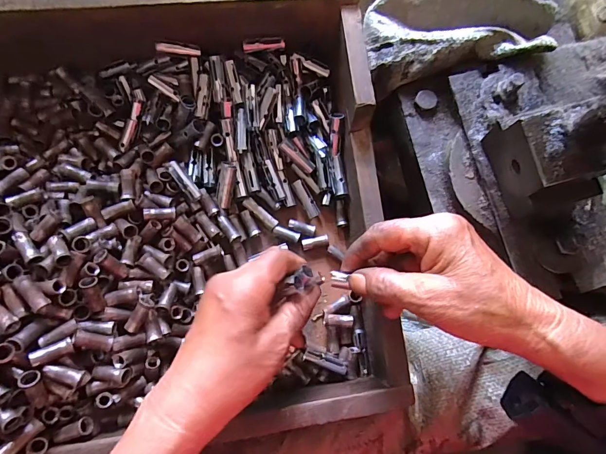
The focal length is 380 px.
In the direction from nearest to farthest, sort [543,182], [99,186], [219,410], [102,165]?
1. [219,410]
2. [543,182]
3. [99,186]
4. [102,165]

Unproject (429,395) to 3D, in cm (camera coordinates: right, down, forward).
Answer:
(10.7, 14.3, 32.3)

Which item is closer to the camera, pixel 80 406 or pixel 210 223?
pixel 80 406

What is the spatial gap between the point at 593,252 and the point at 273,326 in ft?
0.868

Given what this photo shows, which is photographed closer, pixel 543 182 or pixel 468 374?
pixel 543 182

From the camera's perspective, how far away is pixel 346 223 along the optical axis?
1.152 feet

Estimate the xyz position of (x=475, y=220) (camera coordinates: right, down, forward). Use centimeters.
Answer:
(14.5, -0.6, 32.1)

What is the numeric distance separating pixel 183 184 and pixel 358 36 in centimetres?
19.0

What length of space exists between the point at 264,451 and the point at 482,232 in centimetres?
25.9

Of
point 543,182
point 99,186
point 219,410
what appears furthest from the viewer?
point 99,186

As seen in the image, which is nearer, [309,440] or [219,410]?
[219,410]

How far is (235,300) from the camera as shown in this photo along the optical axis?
0.757ft

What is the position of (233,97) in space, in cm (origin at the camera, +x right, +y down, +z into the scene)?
(-6.0, -11.1, 32.7)

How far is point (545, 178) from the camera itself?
0.255 m

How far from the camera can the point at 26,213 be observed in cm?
28.6

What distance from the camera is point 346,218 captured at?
1.155 ft

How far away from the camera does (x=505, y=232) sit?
310 millimetres

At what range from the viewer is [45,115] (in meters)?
0.336

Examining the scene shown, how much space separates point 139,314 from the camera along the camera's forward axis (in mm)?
281

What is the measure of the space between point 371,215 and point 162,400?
7.66 inches

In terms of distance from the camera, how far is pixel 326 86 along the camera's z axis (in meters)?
0.349

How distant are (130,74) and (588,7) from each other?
47.0cm

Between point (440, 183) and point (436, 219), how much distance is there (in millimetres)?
110
